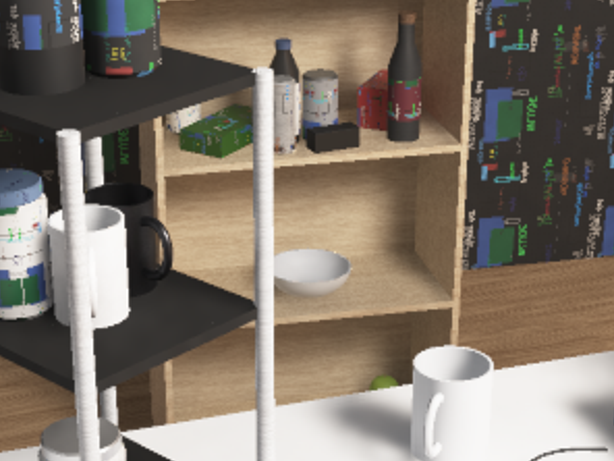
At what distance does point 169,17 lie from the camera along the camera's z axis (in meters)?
2.81

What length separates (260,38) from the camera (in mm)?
2867

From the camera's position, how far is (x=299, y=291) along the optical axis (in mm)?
2847

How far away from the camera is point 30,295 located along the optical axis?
1380mm

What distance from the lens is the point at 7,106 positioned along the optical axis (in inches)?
49.15
